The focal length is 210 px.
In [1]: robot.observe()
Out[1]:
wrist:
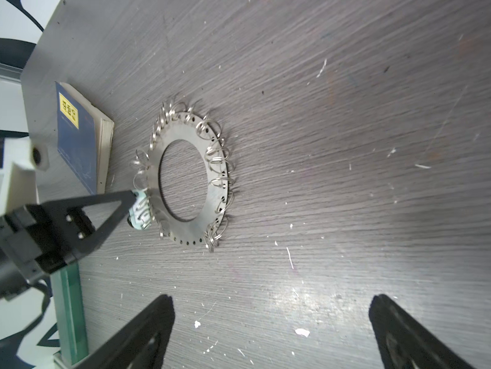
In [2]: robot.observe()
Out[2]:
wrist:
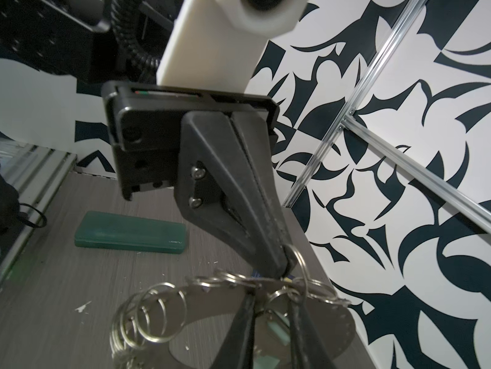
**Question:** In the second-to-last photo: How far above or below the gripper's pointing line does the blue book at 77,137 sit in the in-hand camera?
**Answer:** Up: 0.2 cm

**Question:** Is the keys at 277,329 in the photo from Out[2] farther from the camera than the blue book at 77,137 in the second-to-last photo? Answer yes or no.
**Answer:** No

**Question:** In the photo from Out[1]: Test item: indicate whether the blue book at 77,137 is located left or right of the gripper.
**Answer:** Left

